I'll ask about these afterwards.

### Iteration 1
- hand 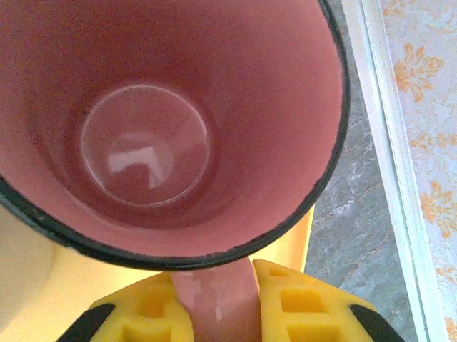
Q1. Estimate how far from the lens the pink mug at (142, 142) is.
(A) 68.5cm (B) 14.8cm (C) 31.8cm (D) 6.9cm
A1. (B) 14.8cm

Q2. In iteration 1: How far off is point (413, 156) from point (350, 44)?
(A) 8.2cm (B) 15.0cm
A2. (B) 15.0cm


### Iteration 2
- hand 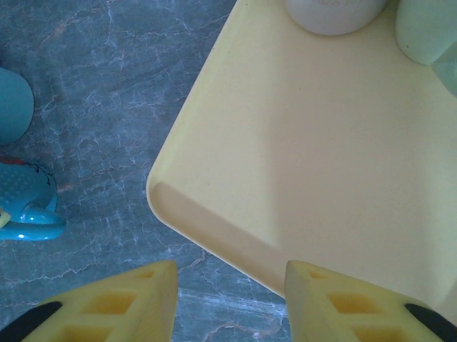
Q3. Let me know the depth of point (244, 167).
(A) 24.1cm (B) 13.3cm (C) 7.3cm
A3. (A) 24.1cm

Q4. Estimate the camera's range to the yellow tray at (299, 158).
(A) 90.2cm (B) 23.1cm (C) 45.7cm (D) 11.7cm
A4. (B) 23.1cm

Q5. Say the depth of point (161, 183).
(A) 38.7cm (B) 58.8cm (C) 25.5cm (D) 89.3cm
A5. (C) 25.5cm


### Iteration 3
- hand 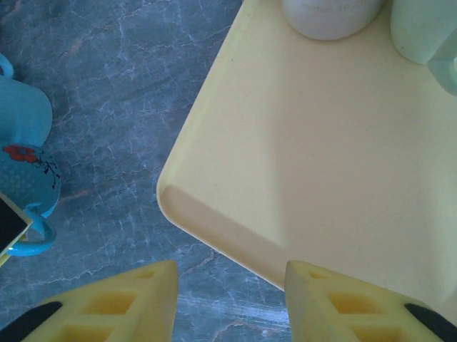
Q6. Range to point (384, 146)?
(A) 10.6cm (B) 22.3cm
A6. (B) 22.3cm

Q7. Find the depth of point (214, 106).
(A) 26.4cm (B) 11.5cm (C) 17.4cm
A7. (A) 26.4cm

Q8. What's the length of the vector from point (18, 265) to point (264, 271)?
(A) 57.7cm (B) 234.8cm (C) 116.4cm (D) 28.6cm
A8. (D) 28.6cm


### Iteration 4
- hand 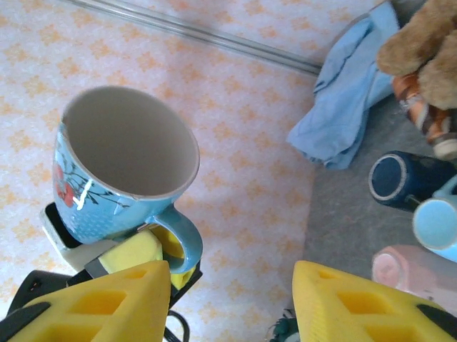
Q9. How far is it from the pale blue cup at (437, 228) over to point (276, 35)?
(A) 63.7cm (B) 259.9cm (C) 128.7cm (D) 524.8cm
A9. (A) 63.7cm

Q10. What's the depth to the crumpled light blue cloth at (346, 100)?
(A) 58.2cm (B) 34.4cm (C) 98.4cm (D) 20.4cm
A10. (A) 58.2cm

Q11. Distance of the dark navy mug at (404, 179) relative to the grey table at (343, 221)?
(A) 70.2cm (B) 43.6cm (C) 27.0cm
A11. (C) 27.0cm

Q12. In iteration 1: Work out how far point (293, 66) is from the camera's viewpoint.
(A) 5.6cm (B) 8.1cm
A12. (B) 8.1cm

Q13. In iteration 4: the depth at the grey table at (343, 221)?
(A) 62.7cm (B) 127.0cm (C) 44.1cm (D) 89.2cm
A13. (A) 62.7cm

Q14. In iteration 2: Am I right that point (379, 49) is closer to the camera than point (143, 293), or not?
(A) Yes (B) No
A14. (B) No

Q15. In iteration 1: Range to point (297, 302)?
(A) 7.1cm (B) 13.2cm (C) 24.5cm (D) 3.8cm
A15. (A) 7.1cm

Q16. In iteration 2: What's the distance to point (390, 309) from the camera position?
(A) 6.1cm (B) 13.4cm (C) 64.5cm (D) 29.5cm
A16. (A) 6.1cm

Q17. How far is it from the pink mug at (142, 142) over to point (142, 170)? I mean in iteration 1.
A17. 1.4cm.

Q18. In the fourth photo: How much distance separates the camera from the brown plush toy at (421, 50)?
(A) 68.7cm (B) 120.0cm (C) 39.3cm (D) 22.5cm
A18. (C) 39.3cm

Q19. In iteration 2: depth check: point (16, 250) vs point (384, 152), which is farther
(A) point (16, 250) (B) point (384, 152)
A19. (A) point (16, 250)

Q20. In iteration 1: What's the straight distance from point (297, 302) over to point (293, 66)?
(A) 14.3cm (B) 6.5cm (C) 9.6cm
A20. (B) 6.5cm

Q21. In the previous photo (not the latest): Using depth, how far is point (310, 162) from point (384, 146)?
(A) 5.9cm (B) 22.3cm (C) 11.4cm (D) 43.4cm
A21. (A) 5.9cm

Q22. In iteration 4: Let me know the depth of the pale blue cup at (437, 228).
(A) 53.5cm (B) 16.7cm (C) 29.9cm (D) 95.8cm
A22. (C) 29.9cm

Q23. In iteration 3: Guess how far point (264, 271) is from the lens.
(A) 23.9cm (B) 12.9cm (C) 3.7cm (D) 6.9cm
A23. (A) 23.9cm

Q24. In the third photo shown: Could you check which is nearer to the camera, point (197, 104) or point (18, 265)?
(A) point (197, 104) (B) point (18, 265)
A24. (A) point (197, 104)

